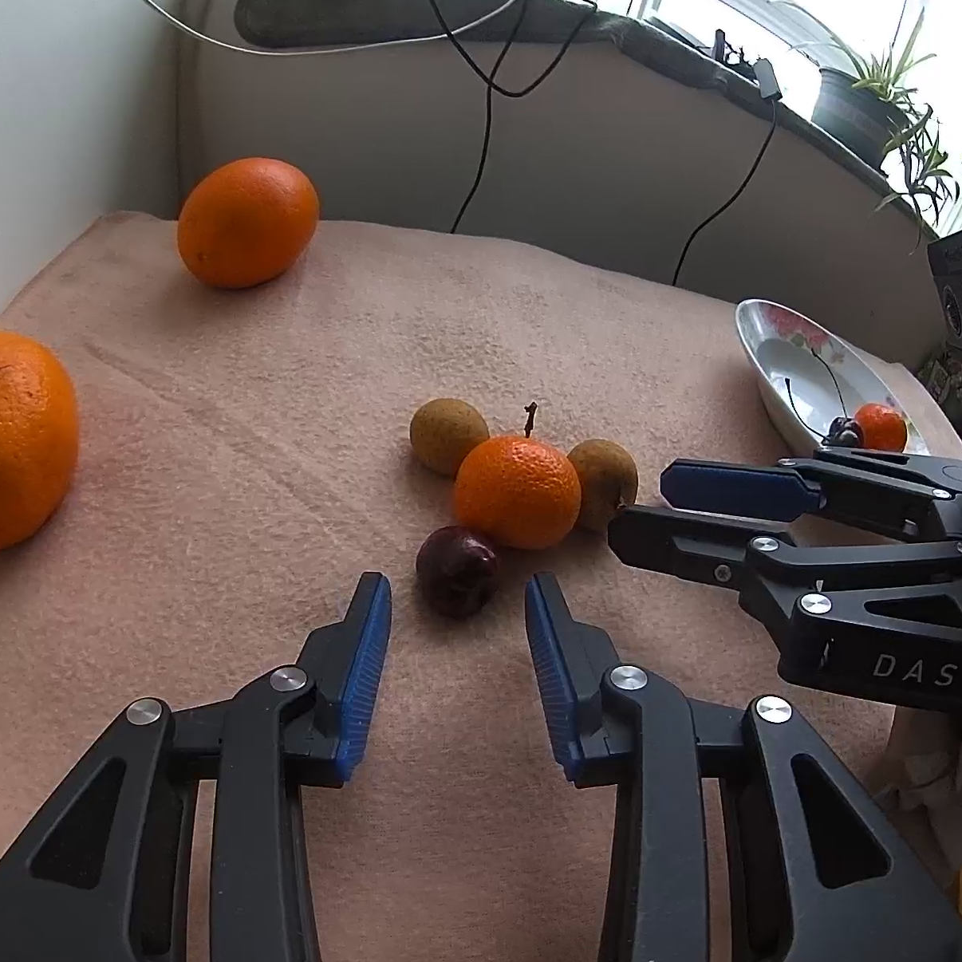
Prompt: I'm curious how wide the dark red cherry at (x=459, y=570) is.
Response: 2.3 centimetres.

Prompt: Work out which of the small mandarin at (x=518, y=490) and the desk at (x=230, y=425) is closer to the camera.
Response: The small mandarin.

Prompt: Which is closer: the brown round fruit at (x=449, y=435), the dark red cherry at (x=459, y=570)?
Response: The dark red cherry.

